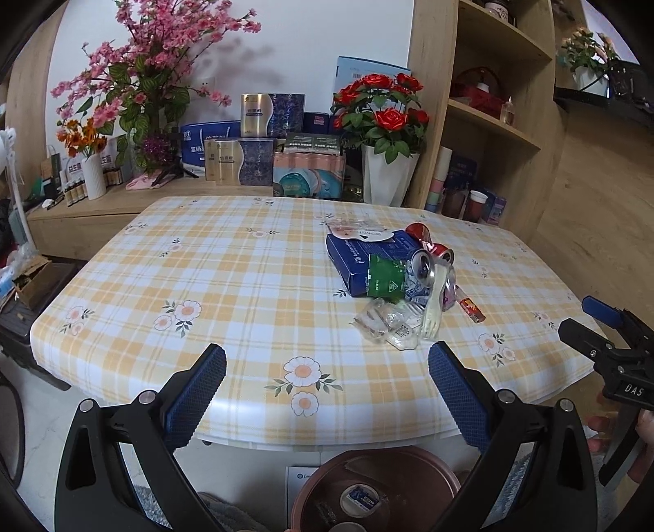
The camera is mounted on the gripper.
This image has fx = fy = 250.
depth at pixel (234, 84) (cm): 74.7
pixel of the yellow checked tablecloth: (229, 278)
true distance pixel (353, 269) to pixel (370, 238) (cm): 10.1
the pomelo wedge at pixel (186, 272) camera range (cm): not in the image
